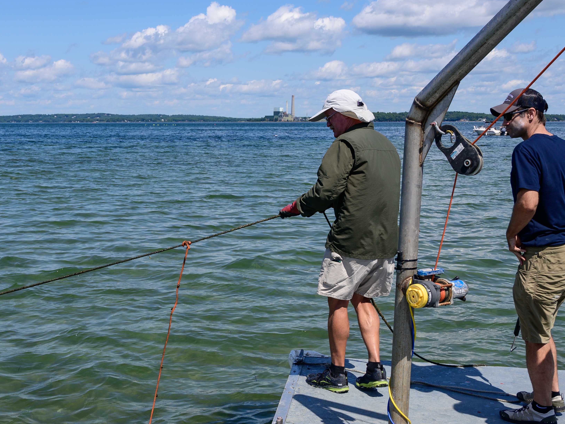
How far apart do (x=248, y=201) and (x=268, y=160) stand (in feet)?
70.9

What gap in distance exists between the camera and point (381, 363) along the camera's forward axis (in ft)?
16.6

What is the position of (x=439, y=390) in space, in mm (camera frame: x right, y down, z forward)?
(1182, 1351, 4846)

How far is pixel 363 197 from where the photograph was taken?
4551 millimetres

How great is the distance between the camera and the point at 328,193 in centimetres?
448

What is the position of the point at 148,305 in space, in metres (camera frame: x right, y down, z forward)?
(-1.86, 1.31, 8.77)

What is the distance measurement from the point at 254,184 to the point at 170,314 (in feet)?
57.5

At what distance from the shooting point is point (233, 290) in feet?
31.4

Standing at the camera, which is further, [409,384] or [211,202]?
[211,202]

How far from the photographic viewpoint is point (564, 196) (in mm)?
4017

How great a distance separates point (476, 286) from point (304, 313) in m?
2.94

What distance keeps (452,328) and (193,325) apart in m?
3.23

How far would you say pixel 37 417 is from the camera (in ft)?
19.0

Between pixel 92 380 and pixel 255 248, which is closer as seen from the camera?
pixel 92 380

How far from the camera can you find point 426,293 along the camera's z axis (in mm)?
3357

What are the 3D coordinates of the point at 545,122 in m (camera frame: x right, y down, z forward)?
(1.74, -0.59, 4.34)

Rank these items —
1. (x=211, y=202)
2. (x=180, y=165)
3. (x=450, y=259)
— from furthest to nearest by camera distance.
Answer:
(x=180, y=165) → (x=211, y=202) → (x=450, y=259)

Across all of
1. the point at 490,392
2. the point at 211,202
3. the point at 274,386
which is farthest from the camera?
the point at 211,202

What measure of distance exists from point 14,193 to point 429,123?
1998cm

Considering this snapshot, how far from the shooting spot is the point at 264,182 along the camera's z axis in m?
25.6

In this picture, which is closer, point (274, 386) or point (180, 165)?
point (274, 386)

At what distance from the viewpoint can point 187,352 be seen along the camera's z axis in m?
7.27

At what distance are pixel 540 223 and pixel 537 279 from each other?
36 cm
